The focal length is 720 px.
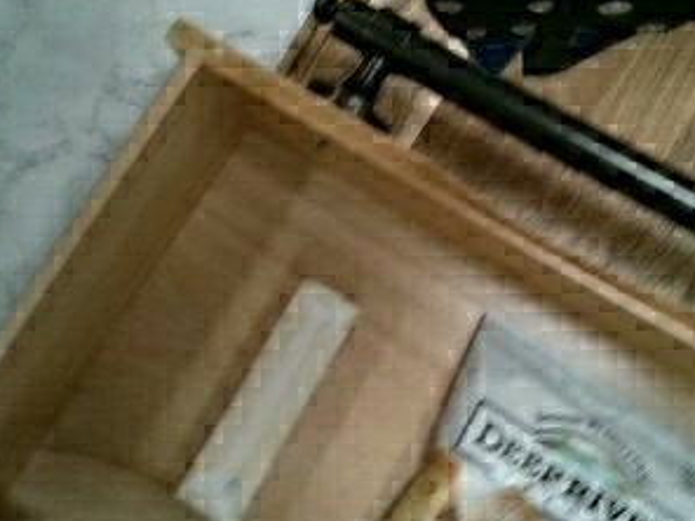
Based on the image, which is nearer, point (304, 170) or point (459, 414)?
point (459, 414)

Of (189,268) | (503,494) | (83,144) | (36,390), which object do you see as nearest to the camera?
(503,494)

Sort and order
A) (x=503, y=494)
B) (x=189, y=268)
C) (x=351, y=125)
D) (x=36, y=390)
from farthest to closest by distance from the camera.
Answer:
(x=189, y=268)
(x=36, y=390)
(x=503, y=494)
(x=351, y=125)

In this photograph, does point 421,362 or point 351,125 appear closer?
point 351,125

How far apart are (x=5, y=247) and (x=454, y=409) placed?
273 millimetres

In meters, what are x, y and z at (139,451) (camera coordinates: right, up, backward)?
(-0.105, -0.096, -0.372)

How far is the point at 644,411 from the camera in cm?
33.6

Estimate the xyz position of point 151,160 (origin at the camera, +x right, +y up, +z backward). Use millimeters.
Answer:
(-85, 43, -317)

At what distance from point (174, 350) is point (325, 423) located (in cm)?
8.6

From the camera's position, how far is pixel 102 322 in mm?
365

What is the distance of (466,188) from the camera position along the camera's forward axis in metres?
0.289

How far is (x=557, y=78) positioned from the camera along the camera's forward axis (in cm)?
38.8

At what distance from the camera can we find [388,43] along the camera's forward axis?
0.326 metres

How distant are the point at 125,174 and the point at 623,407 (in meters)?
0.243

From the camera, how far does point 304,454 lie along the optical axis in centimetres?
36.4

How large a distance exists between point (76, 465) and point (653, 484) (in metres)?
0.277

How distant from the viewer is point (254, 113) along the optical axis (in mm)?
372

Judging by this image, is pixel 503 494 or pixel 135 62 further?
pixel 135 62

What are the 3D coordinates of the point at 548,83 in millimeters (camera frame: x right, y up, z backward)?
(109, 96, -388)

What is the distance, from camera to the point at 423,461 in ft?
1.166

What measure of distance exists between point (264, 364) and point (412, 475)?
3.61 inches

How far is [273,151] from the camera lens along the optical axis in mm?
386

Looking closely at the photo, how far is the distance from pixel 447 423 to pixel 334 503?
0.231ft
